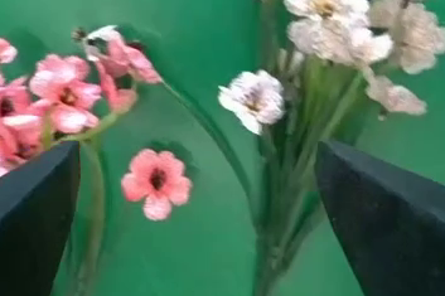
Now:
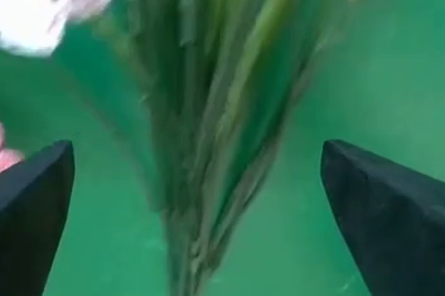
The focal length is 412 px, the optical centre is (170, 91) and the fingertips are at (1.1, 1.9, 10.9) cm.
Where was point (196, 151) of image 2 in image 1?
[287, 191]
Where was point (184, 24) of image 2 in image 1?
[288, 122]
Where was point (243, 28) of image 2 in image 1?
[319, 128]
